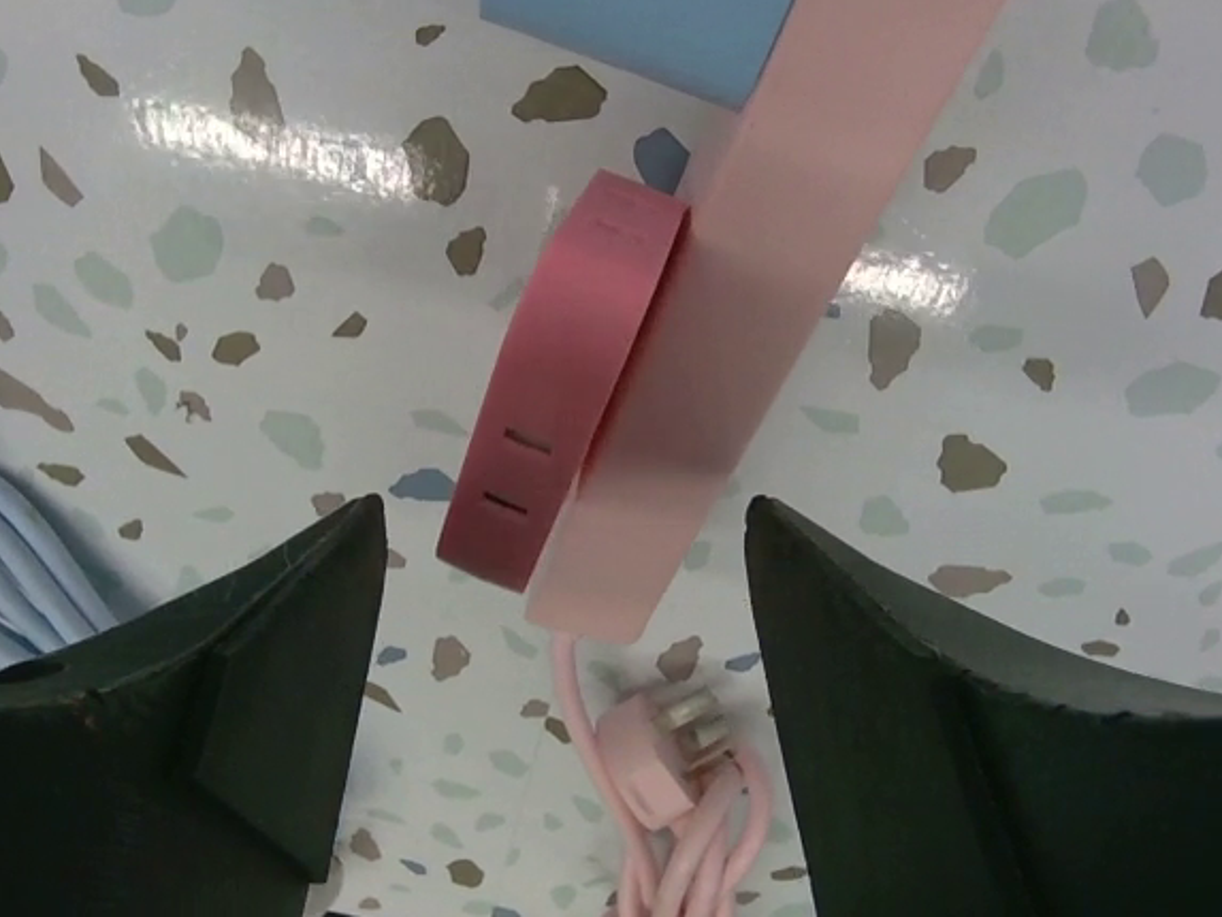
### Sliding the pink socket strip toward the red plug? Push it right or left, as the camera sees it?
left

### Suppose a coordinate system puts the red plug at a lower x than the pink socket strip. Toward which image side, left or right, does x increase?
right

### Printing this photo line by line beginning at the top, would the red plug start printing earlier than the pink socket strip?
no

